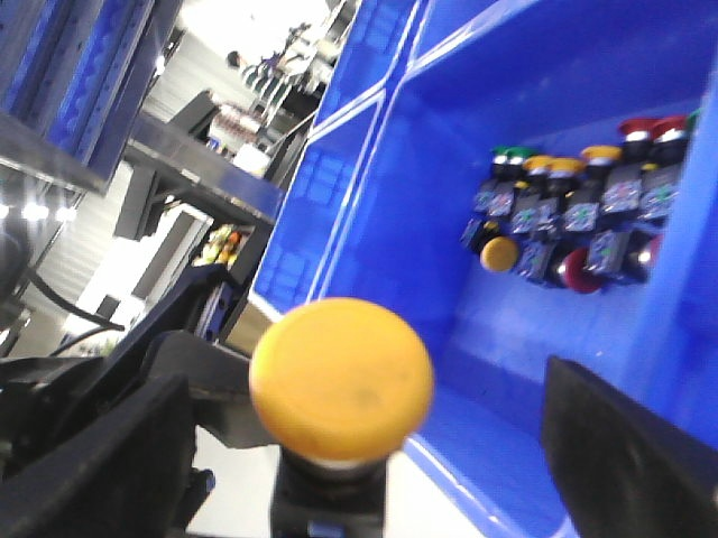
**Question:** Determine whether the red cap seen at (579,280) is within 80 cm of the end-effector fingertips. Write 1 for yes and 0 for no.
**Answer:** 1

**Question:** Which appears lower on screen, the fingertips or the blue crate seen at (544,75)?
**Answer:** the fingertips

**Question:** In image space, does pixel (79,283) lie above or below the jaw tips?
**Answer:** above

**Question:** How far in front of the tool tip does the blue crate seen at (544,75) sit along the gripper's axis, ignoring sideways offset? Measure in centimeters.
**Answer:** approximately 39.5 cm

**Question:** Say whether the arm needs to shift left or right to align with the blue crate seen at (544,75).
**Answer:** right

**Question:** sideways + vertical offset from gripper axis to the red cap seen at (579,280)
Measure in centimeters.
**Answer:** 17.6 cm to the right, then 10.1 cm down

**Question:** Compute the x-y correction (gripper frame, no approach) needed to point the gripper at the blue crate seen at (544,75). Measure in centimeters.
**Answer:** 16.0 cm to the right, then 5.0 cm up

